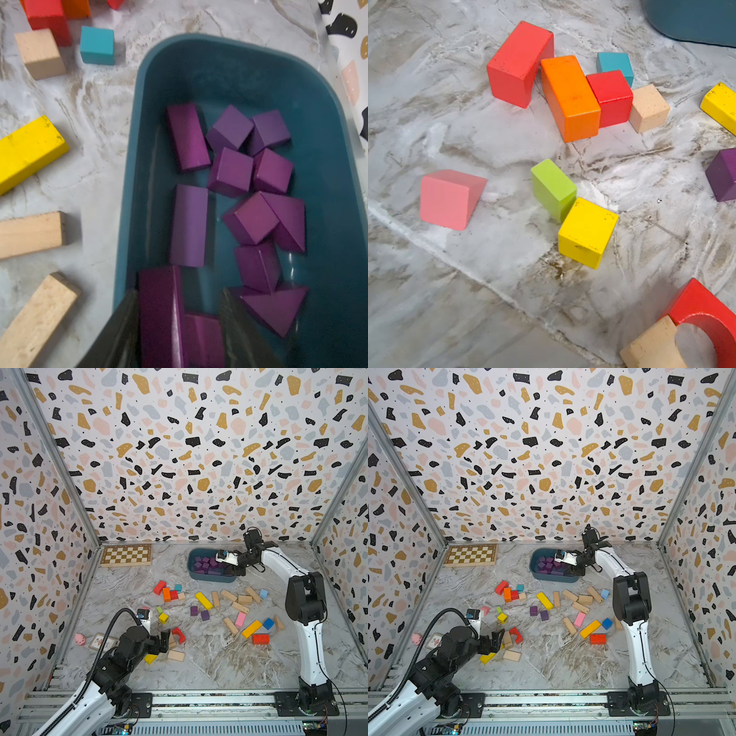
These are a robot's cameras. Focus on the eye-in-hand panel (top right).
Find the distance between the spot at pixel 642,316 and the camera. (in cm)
18.8cm

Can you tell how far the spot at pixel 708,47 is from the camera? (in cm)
32.1cm

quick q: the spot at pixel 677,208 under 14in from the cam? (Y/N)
Y

